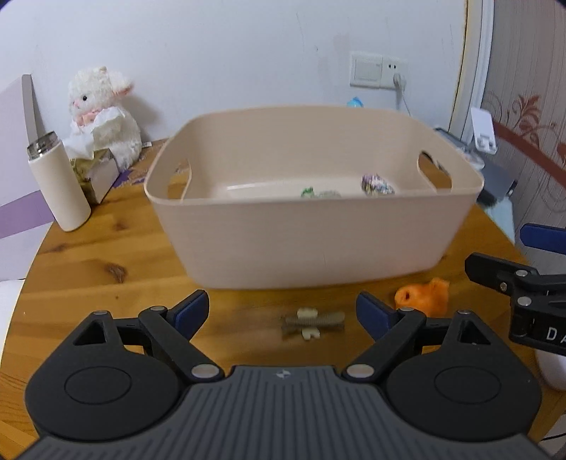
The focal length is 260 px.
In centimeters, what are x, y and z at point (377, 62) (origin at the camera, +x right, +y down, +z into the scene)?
(23.5, -43.0, 54.2)

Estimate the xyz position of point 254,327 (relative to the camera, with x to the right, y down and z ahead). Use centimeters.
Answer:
(-2.7, 8.7, 22.7)

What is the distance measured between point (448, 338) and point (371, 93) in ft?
2.274

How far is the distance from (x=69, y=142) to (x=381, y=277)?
518mm

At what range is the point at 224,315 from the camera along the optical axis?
0.235 metres

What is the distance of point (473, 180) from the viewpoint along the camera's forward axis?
7.98 inches

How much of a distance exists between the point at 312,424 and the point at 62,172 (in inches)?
16.65

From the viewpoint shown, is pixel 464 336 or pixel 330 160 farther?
pixel 330 160

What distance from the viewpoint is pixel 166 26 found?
387 millimetres

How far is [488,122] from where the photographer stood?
18.62 inches

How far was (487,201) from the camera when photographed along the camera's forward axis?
47.9 centimetres

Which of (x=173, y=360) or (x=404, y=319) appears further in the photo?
(x=404, y=319)

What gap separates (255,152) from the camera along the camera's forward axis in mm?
351

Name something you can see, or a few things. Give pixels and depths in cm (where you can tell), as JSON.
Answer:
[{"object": "cream flask", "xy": [57, 184]}, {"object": "white plush lamb", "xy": [103, 113], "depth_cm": 37.6}, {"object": "beige plastic bin", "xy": [311, 233], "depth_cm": 19.1}, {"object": "tissue box", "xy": [99, 170], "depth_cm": 37.2}]

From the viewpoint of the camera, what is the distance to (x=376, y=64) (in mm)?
547

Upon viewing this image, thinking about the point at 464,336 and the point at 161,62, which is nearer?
the point at 464,336

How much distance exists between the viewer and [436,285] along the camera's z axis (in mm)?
226

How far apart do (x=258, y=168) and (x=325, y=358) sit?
0.872 feet
